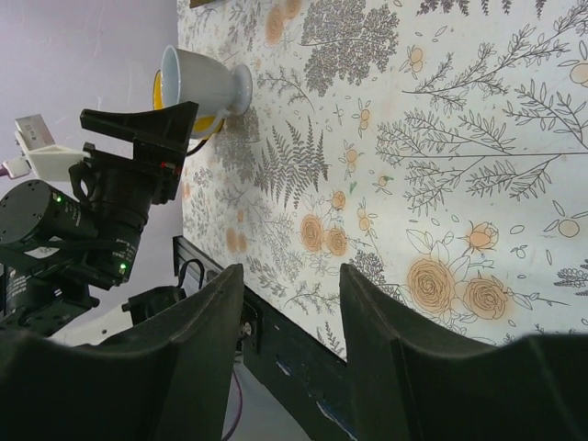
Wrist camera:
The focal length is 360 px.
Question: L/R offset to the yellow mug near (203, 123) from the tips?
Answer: left 116 mm

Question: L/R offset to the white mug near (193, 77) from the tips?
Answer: left 115 mm

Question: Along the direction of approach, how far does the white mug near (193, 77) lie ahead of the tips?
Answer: 310 mm

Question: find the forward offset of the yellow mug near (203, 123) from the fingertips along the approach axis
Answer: 314 mm

